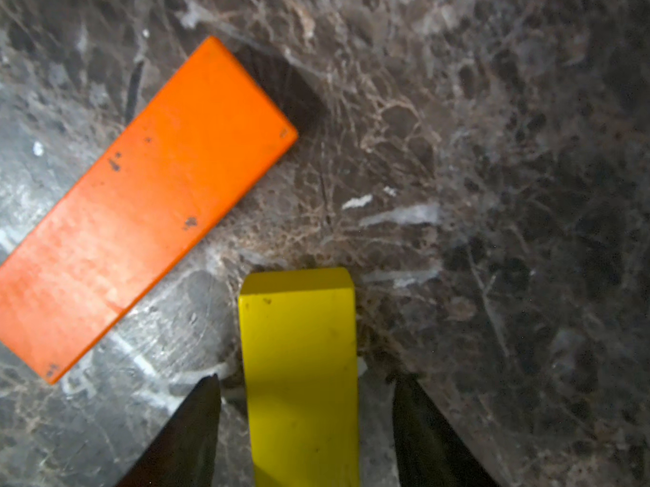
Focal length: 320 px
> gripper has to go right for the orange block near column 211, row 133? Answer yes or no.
No.
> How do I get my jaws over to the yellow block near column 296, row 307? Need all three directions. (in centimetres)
0.1 to the left, 3.1 up, 0.0 back
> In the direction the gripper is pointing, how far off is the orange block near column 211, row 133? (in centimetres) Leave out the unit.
1.1
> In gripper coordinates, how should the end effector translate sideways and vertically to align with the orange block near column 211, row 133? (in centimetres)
2.1 to the left, 6.9 up
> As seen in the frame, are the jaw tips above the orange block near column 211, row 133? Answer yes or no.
No.
